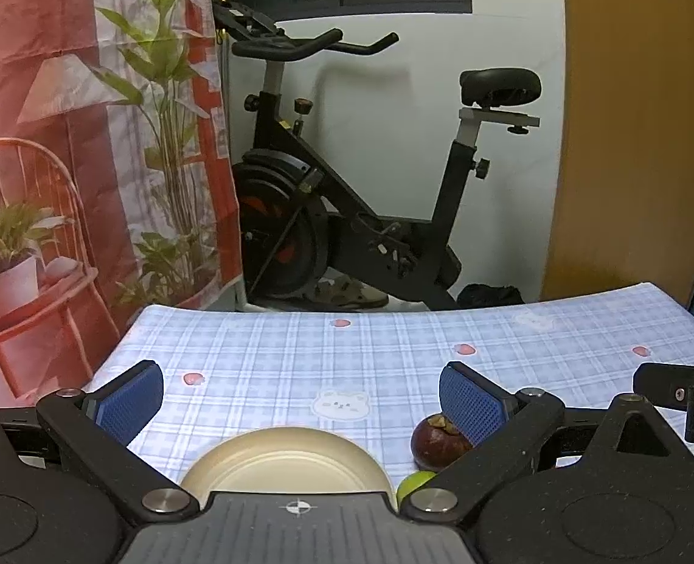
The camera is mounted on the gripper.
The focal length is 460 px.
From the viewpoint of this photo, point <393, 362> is 22 inches away.
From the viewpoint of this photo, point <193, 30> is 38 inches away.
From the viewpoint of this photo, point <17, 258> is 28 inches away.
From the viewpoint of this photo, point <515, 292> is 55 inches away.
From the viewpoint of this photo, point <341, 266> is 56 inches away.
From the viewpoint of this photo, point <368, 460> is 16 inches away.
